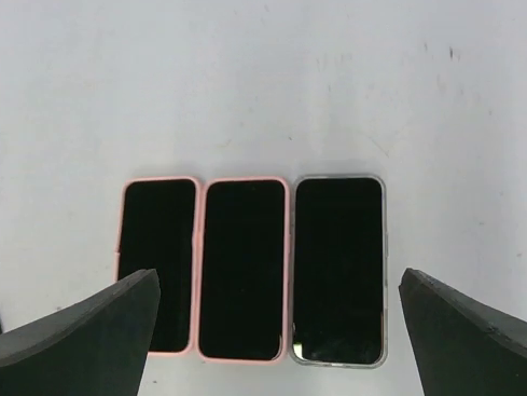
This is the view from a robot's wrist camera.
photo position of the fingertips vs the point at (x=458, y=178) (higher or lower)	Lower.
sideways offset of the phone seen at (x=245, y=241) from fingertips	Left 2.9 cm.
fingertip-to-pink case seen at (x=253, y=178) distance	22.6 cm.
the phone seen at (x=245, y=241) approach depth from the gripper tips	13.5 cm.
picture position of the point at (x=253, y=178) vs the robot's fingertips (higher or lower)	Higher.
